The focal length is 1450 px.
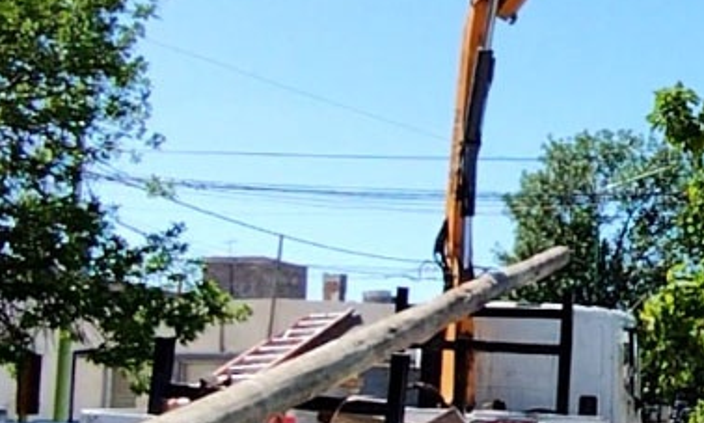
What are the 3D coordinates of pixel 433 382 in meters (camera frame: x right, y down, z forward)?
(0.78, 1.65, 13.88)

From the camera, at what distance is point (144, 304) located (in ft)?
65.4

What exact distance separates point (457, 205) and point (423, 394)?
79.3 inches

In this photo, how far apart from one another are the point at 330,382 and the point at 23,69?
1330cm

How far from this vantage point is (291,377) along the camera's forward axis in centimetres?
664

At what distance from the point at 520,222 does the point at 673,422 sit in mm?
23307

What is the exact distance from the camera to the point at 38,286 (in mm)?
19052

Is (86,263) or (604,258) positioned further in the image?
(604,258)

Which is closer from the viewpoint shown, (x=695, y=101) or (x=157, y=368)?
(x=157, y=368)

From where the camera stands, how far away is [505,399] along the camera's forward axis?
15.4m

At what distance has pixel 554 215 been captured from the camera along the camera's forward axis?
37.5m

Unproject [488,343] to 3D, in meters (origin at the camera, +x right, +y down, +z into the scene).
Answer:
(1.20, 1.16, 12.59)

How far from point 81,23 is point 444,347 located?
8.72m

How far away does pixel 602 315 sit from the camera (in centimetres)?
1569

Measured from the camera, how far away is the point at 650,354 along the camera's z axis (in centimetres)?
1467

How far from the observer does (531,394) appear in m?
15.4

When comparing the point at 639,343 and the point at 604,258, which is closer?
the point at 639,343

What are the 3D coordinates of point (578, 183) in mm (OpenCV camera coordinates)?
(5913, -739, 37578)

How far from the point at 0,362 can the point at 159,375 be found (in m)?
10.4

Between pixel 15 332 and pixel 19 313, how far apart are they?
0.52m

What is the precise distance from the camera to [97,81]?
19.9 metres

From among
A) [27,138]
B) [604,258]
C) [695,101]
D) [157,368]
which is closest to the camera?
[157,368]

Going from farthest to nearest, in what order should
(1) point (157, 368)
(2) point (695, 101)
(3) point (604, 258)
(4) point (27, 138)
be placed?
1. (3) point (604, 258)
2. (4) point (27, 138)
3. (2) point (695, 101)
4. (1) point (157, 368)
